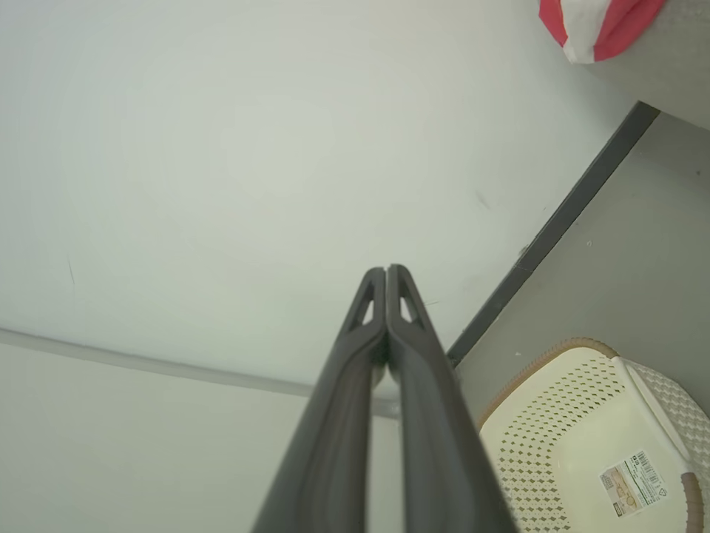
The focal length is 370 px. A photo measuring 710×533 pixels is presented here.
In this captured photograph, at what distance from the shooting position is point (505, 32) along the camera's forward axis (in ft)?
1.64

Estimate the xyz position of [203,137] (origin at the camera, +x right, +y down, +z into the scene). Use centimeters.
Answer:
(-20.3, -17.2, 51.3)

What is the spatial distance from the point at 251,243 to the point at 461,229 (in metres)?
0.34

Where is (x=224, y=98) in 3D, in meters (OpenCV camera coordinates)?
(-0.168, -0.218, 0.499)

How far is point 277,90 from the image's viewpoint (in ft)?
1.66

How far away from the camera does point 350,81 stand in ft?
1.69

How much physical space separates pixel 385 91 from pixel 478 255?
0.30m

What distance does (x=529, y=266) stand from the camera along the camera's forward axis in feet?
2.11

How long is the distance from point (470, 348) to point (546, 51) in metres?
0.50

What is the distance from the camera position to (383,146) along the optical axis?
0.55m

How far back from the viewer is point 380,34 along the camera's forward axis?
496 millimetres

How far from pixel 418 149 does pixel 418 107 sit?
0.184 feet

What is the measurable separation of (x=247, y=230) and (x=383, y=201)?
8.42 inches

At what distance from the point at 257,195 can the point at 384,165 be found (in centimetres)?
19.5

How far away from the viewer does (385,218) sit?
0.59 m

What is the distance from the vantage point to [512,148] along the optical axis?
1.837ft

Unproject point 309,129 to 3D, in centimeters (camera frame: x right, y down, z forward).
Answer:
(-6.2, -19.0, 53.2)

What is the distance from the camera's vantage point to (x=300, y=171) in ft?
1.81
